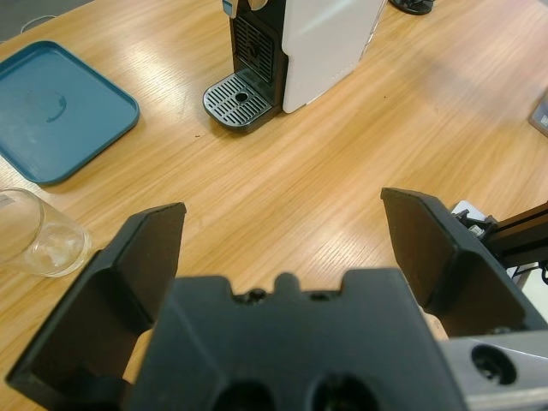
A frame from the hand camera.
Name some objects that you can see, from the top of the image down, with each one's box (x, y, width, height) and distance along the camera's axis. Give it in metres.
1. white coffee machine: [203, 0, 183, 132], 0.292 m
2. blue tray: [0, 41, 140, 142], 0.349 m
3. clear glass cup: [0, 188, 92, 89], 0.220 m

